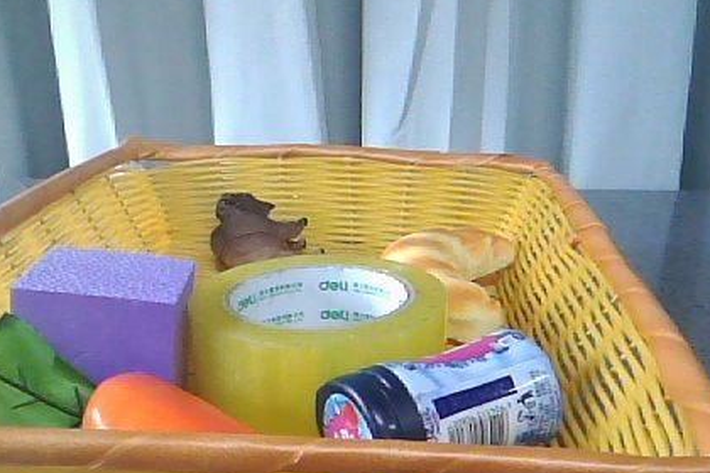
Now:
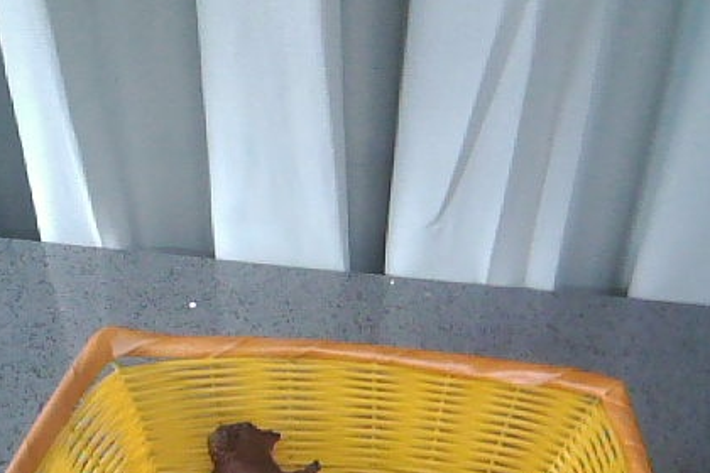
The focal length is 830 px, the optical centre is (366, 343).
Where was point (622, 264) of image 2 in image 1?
[562, 160]
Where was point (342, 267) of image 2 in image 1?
hidden
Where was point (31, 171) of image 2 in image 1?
[65, 114]
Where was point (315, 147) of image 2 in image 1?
[296, 68]
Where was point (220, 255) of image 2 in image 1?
hidden
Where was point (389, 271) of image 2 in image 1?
hidden
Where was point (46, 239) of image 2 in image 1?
hidden
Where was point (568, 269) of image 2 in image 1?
hidden
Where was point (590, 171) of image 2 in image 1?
[521, 78]
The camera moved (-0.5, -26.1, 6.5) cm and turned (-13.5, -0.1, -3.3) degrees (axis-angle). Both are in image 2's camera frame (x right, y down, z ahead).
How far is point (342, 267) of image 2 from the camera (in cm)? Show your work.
Match in image 1: hidden, so can't triangulate
Depth by eye ≈ 64.5 cm
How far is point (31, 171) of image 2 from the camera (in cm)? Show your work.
Match in image 1: (65, 114)
Lens distortion: small
Corrected for the turn = (65, 114) rotated by (13.5, 0.1, 3.3) degrees = (57, -135)
Parallax in y = -135 - 171 = -306 px
Pixels from centre = -135 - 343 = -478 px
Depth = (focal length · move down - pixels from centre · move ahead) / parallax = (830 · (-26.1) - (-478) · 6.5) / (-306) = (-21663 - (-3107)) / (-306) = -18556 / (-306) = 60.6 cm
